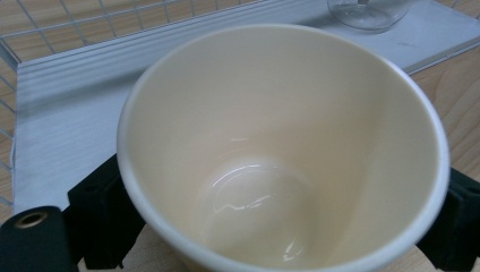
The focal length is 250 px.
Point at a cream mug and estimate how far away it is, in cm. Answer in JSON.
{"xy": [284, 161], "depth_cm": 12.9}
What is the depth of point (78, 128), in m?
0.156
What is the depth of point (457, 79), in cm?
20.6
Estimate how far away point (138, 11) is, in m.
0.272
